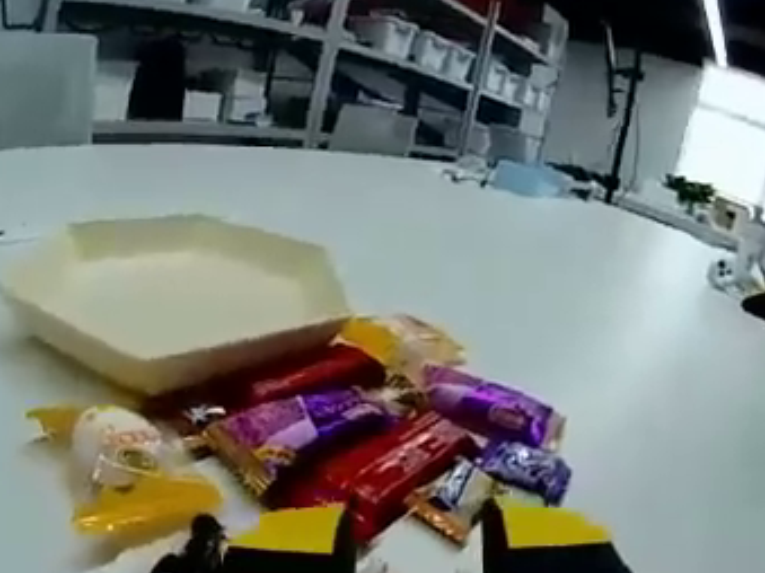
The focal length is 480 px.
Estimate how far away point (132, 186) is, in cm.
53.0
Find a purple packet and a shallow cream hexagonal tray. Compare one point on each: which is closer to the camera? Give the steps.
Purple packet: pixel (490, 409), depth: about 22.2 cm
Shallow cream hexagonal tray: pixel (165, 303), depth: about 26.2 cm
Compare the depths: 22.2 < 26.2
Answer: purple packet
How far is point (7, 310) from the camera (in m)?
0.211
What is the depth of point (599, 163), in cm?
503.6
